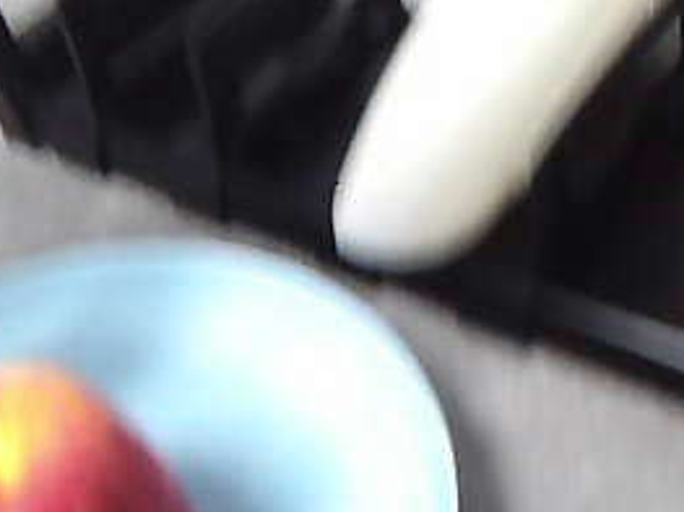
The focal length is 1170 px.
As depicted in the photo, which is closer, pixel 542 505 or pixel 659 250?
pixel 542 505

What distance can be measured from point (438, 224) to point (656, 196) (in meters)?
0.125

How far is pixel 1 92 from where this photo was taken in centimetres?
42.8

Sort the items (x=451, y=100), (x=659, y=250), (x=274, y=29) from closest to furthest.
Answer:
(x=451, y=100)
(x=659, y=250)
(x=274, y=29)

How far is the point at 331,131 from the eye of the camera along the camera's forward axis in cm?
42.0

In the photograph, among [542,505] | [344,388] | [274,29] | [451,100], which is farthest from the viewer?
[274,29]

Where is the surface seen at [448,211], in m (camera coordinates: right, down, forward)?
(0.025, -0.010, 0.275)

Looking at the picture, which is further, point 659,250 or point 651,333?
point 659,250

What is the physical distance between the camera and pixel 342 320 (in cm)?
33.5

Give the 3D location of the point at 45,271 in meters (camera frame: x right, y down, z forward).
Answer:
(-0.090, 0.005, 0.363)

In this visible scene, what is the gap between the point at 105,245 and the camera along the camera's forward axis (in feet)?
1.328

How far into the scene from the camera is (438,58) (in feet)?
0.760

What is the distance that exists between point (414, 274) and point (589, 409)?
6.7 centimetres

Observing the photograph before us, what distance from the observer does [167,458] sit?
33.3 centimetres

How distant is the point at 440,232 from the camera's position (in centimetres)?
28.4

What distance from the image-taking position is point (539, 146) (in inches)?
11.00

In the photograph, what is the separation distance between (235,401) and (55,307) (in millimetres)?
65

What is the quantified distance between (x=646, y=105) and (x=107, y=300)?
17.9cm

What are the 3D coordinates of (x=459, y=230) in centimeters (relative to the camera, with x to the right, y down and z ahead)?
(2.9, -0.6, 28.8)

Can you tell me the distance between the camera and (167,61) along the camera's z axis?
428 millimetres

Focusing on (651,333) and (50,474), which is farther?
(651,333)

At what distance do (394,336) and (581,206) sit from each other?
6.9 cm

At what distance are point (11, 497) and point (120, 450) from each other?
0.026 metres
